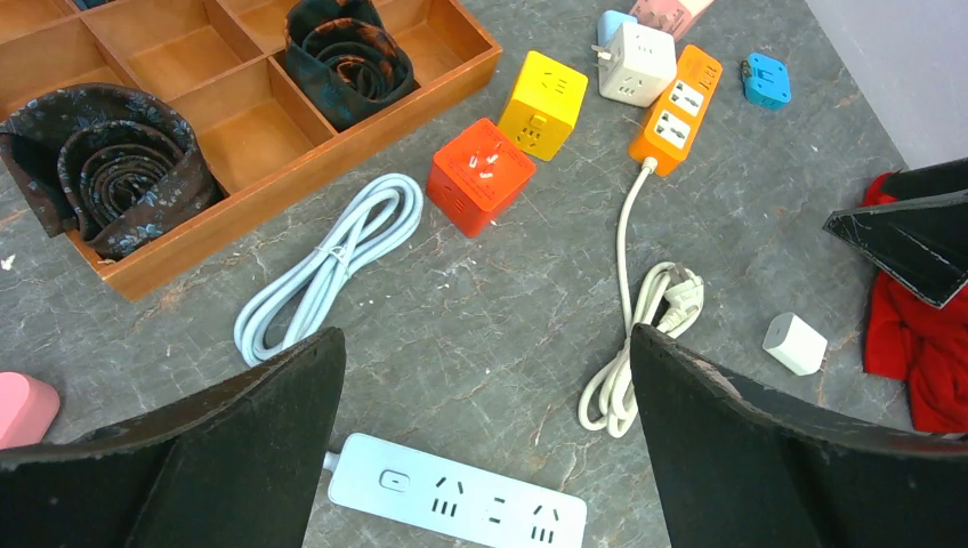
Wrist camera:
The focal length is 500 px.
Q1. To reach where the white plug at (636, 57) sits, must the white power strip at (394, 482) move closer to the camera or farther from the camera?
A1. farther

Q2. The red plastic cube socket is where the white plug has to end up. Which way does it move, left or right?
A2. left

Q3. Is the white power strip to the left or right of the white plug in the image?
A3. left

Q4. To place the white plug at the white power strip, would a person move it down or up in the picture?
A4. down

